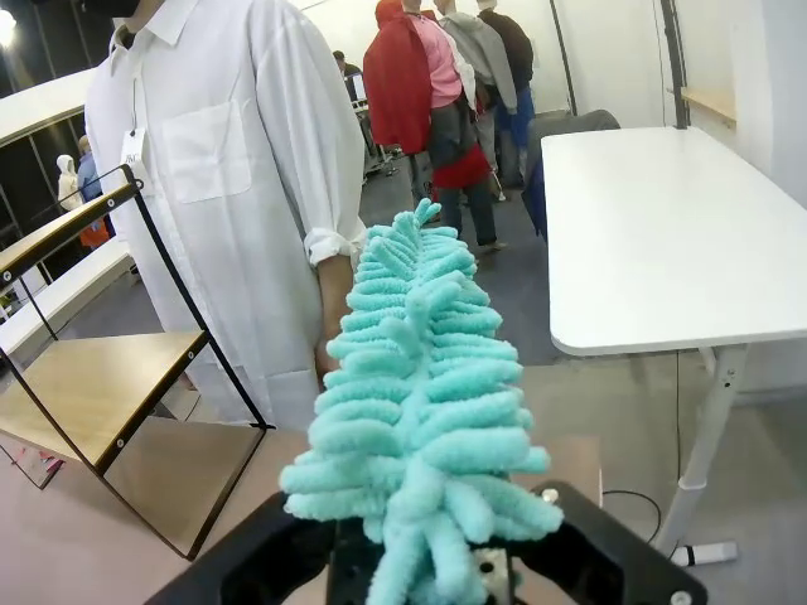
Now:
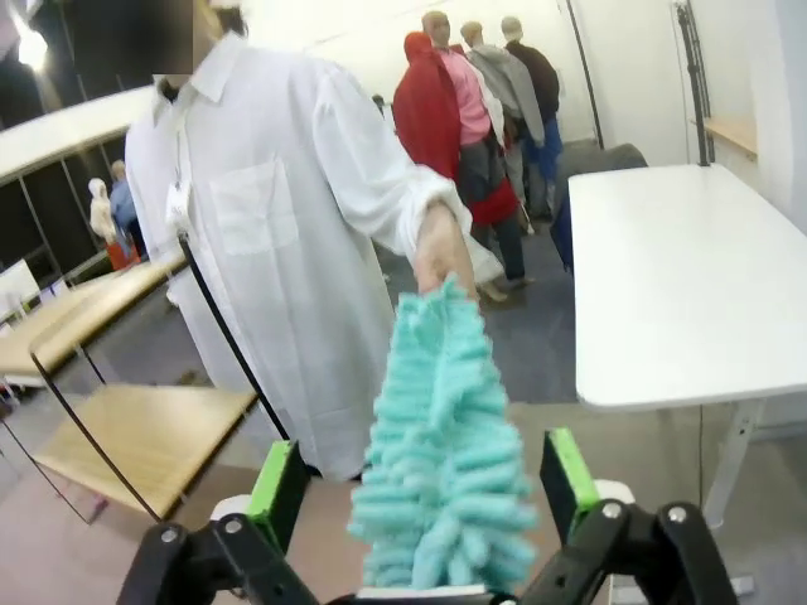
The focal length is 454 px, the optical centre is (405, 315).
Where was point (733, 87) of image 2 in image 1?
[710, 59]
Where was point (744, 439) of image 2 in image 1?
[729, 393]
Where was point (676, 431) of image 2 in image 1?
[652, 397]
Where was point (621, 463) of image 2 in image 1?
[595, 427]
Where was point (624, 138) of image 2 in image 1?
[598, 104]
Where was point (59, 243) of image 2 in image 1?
[26, 219]
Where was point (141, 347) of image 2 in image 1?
[111, 322]
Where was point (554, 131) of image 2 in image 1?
[527, 100]
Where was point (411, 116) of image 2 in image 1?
[381, 79]
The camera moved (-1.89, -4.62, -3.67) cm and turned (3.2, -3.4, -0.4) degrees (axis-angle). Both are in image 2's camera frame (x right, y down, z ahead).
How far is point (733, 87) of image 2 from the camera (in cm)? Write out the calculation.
Same point in image 1: (710, 59)
Lens distortion: too large to triangulate
Depth by eye ≈ 220.5 cm
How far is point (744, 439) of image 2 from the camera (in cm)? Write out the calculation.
Same point in image 1: (729, 393)
Lens distortion: too large to triangulate
Depth by eye ≈ 59.2 cm
